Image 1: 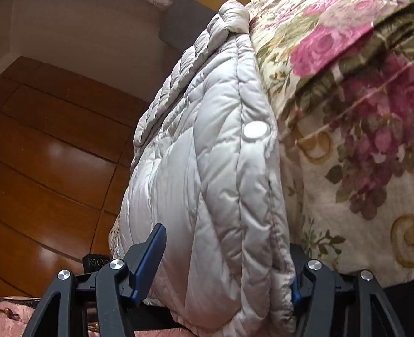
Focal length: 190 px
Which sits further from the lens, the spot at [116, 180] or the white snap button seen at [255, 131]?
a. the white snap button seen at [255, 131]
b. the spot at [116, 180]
b.
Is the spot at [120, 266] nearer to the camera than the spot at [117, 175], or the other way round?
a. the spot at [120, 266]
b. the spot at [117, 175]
a.
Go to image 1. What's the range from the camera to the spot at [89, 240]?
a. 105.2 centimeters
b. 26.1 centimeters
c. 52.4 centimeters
a.
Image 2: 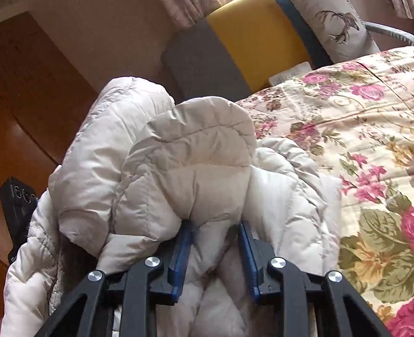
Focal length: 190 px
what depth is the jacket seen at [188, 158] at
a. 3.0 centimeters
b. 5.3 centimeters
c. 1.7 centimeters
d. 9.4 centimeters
d.
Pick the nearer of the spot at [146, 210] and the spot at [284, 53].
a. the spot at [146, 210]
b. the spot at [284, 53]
a.
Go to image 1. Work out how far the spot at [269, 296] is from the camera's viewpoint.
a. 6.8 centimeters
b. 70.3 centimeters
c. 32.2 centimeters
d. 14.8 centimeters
a.
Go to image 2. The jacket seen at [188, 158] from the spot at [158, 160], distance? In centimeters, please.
1.5 centimeters.
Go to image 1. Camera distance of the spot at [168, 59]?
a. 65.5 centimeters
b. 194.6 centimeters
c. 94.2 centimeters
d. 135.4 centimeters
d.
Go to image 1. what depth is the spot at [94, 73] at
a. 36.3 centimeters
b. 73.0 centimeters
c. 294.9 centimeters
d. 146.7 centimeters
d.
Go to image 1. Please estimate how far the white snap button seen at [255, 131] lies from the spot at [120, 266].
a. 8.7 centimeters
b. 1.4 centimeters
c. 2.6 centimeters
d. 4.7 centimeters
a.
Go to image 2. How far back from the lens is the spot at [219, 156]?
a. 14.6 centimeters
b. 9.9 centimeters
b.
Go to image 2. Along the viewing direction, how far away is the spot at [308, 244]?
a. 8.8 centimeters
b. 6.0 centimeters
a.
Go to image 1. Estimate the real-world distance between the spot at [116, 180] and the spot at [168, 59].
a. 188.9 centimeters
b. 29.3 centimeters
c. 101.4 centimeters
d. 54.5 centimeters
c.
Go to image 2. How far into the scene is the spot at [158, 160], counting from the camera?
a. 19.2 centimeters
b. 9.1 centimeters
b.
